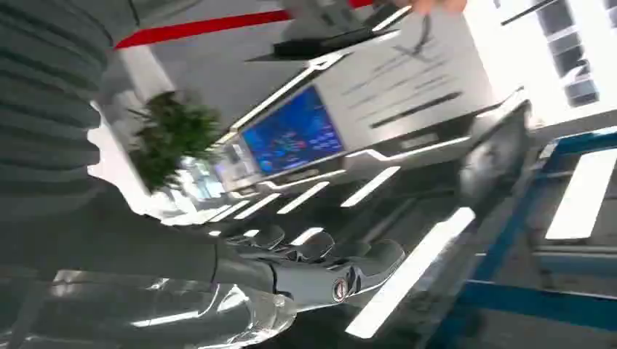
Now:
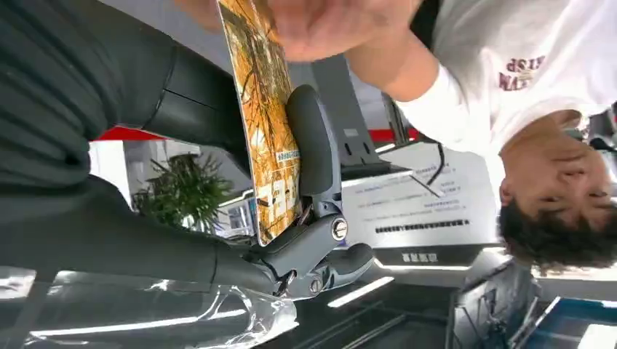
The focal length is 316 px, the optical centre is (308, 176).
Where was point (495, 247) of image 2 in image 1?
[488, 111]
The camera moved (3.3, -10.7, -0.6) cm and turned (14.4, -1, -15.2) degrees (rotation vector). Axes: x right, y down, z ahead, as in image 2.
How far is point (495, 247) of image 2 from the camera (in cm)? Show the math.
Match in image 1: (488, 111)
Lens distortion: small
With the camera's turn undone = (488, 111) rotated by (-14.4, 1, 15.2) degrees = (496, 241)
Disparity in y = 241 − 247 = -6 px, too small to triangulate
Depth ≈ 425.6 cm
